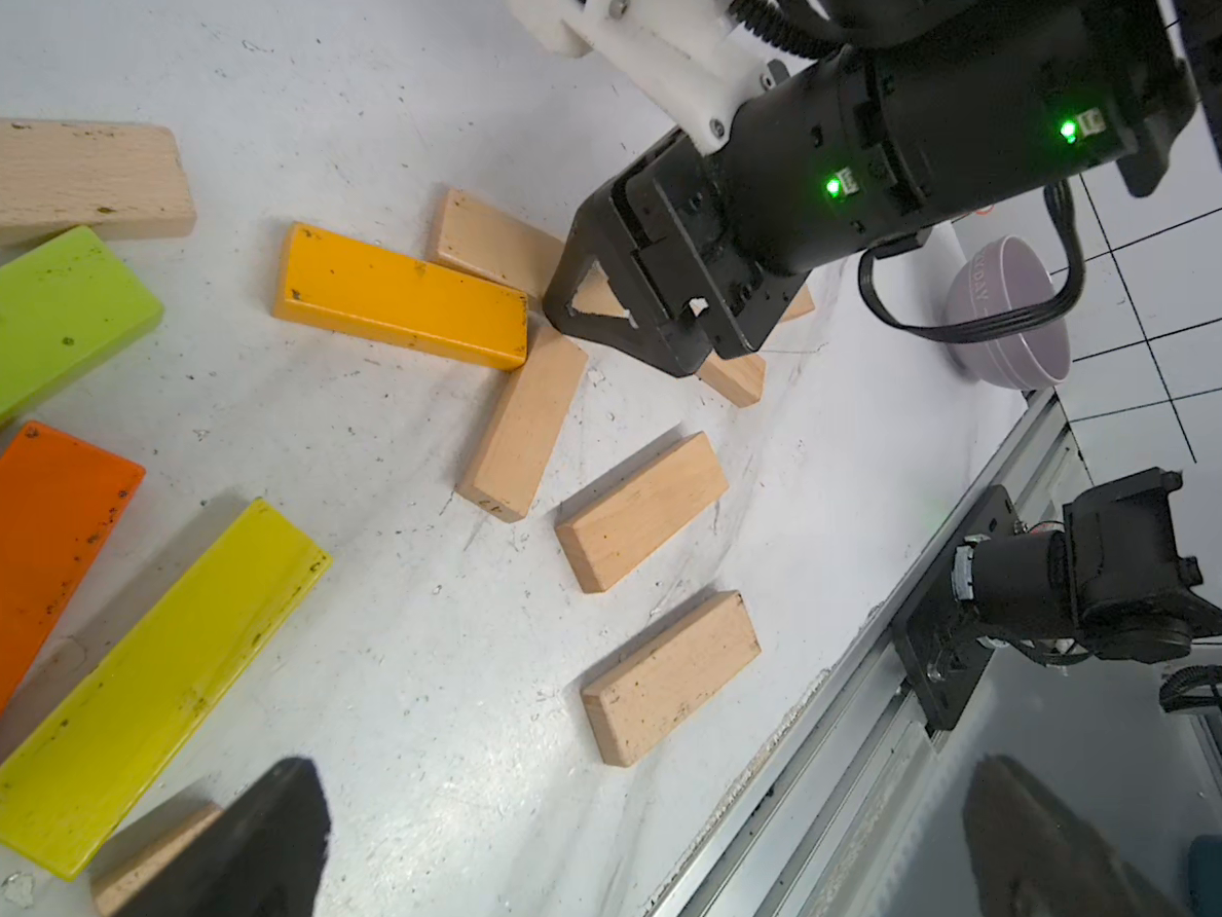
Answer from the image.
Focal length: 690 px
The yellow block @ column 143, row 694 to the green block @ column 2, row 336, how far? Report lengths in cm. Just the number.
9.3

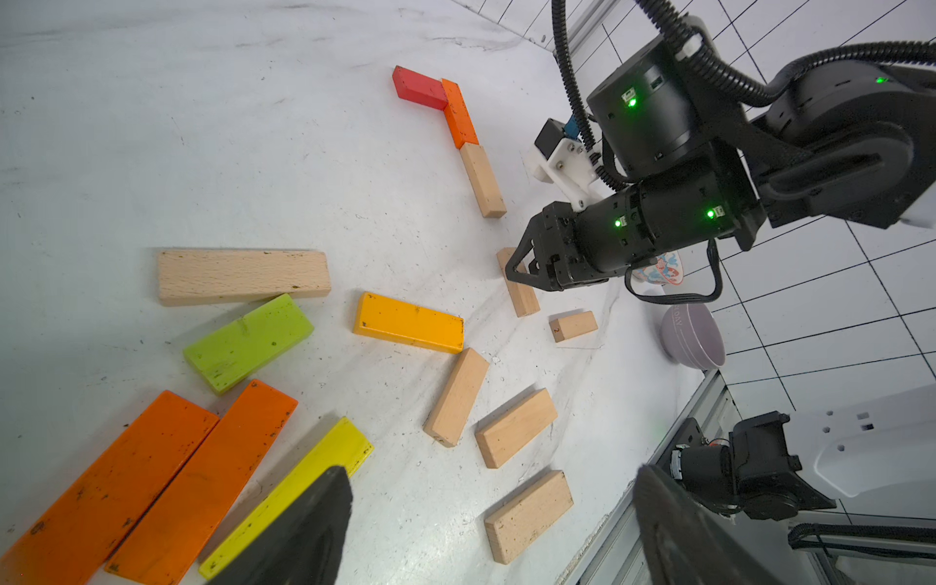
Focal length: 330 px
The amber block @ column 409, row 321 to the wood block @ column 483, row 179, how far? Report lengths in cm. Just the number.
20.3

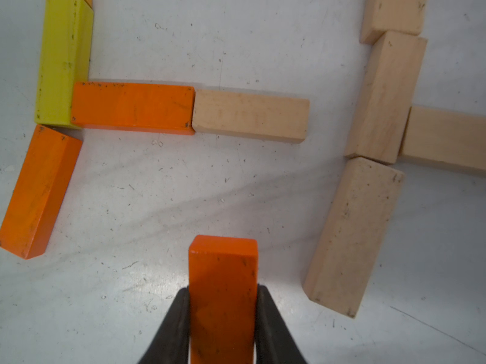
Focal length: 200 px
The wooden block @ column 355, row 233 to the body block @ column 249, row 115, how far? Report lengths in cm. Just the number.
9.6

